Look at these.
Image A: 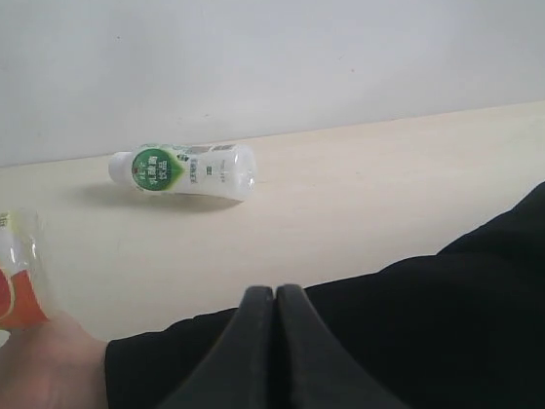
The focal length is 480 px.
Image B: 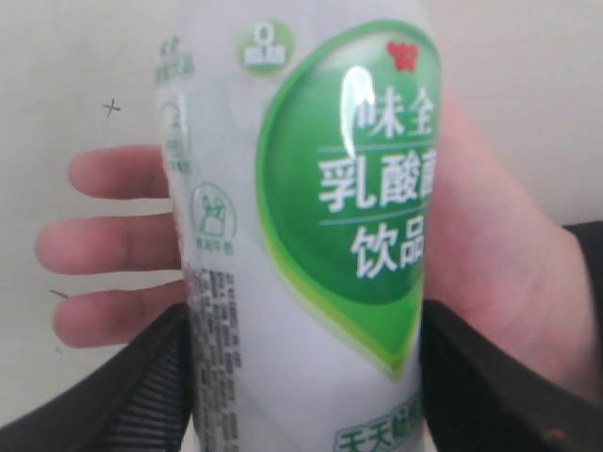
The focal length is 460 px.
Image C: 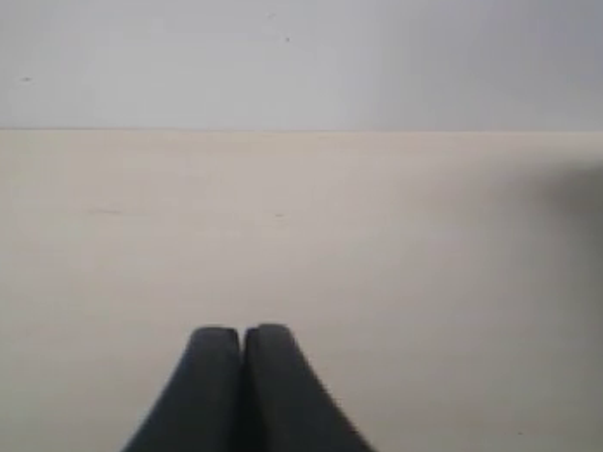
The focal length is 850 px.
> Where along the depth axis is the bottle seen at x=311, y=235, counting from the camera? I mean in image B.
about 8.3 centimetres
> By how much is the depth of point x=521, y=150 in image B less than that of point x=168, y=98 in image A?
47.1 centimetres
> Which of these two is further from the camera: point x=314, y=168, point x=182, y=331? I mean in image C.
point x=314, y=168
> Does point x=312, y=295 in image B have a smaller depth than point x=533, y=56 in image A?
yes
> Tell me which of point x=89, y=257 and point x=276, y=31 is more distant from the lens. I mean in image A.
point x=276, y=31
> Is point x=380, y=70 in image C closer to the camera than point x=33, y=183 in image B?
no
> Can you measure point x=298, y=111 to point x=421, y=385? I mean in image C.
about 31.9 centimetres
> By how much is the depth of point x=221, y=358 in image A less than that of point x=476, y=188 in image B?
3.5 centimetres
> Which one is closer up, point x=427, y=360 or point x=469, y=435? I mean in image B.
point x=469, y=435
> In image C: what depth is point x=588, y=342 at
about 49.1 centimetres
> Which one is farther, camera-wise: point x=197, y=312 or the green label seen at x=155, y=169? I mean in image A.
the green label seen at x=155, y=169
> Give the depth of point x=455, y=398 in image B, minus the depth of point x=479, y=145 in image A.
-49.9 centimetres
